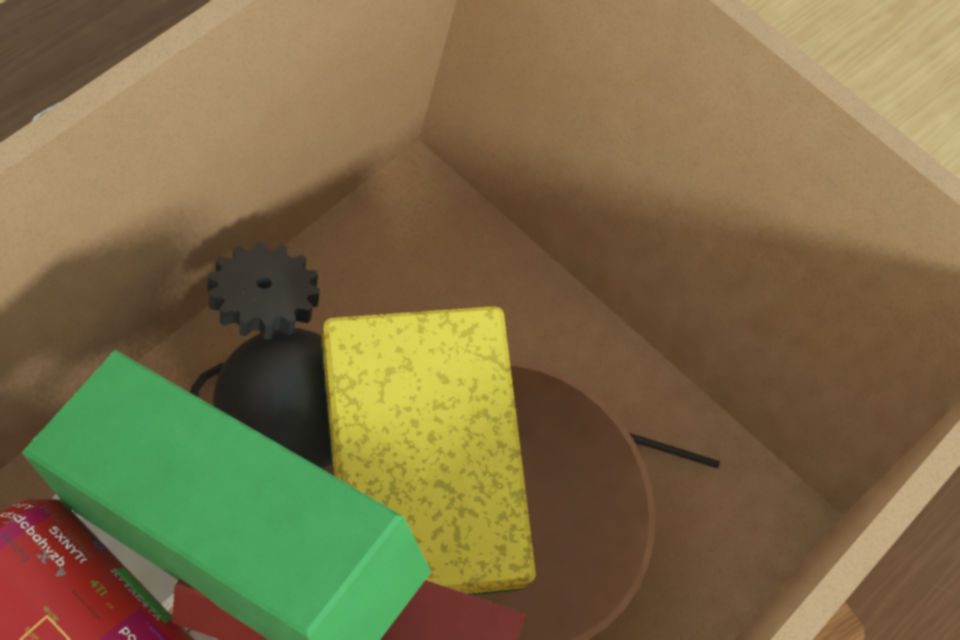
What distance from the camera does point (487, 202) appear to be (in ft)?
2.736

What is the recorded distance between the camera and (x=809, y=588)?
0.552 metres

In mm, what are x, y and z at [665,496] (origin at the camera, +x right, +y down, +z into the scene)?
(87, 82, 774)

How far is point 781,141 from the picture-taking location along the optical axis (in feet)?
2.153

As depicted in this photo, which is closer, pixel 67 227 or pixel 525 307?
pixel 67 227

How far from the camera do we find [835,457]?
762 mm

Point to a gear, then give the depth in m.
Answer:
[263, 290], 0.692 m

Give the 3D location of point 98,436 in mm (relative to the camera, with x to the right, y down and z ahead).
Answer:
(-124, 38, 540)

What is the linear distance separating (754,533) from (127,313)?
0.304 m

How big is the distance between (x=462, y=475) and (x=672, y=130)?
17.4 cm

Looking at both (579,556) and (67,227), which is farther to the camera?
(579,556)

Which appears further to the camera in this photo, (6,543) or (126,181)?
(126,181)

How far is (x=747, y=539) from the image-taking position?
772 mm

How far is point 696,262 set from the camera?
74.5 centimetres

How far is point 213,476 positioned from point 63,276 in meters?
0.149

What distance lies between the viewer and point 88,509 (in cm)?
55.0

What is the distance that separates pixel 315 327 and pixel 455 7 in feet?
0.534

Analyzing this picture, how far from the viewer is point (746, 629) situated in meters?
0.723
